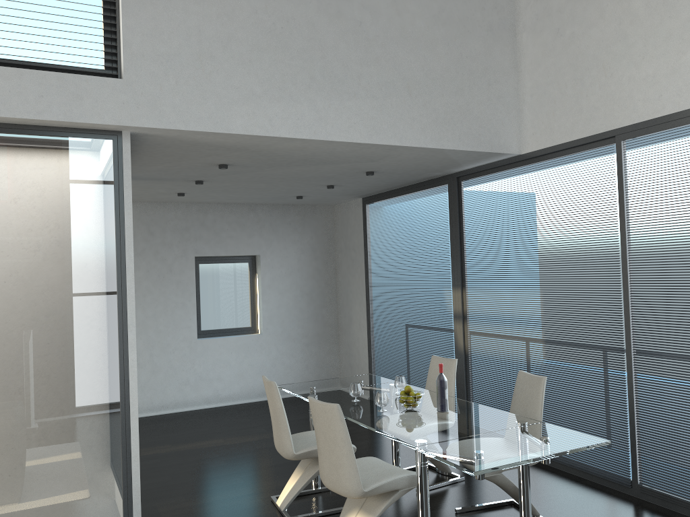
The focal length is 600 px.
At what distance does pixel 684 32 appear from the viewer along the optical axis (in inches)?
155

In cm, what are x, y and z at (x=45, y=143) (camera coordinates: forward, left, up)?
(375, 188, 72)

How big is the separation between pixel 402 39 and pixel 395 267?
10.3 ft

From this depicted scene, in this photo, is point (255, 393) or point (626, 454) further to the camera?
point (255, 393)

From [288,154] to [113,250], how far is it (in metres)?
1.66

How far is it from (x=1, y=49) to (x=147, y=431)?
14.7ft

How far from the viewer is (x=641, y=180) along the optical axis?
13.9ft

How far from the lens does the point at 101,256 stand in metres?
3.87

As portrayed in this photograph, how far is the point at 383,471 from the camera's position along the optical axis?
368cm

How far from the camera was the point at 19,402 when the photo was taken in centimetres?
363

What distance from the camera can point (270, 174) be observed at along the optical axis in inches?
230

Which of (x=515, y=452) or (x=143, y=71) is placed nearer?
(x=515, y=452)

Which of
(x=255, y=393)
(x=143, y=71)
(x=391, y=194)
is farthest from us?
(x=255, y=393)

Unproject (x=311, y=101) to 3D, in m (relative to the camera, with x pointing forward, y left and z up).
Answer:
(4.41, 0.25, 1.16)

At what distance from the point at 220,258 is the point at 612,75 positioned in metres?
5.45

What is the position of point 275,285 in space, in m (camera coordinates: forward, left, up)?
(8.34, 0.97, -0.38)

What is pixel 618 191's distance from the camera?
14.5 ft

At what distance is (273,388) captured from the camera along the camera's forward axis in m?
4.20

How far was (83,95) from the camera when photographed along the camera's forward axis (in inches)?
146

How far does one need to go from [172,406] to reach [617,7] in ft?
21.4

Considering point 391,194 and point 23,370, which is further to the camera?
point 391,194

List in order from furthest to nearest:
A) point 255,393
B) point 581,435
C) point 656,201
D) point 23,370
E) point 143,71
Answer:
point 255,393, point 656,201, point 143,71, point 23,370, point 581,435

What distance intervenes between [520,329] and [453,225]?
1.36 metres
